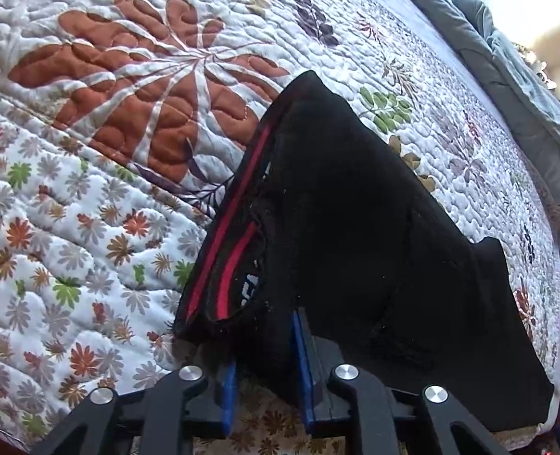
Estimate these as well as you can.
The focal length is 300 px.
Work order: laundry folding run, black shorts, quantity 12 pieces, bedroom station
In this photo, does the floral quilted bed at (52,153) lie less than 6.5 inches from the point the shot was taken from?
yes

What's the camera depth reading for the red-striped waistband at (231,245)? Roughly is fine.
The depth is 4 inches.

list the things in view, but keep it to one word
Garment, quilt, gripper.

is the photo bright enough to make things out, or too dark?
bright enough

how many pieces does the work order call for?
The work order calls for 12 pieces.

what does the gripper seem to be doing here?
It seems to be handling or folding a dark garment on a bed.

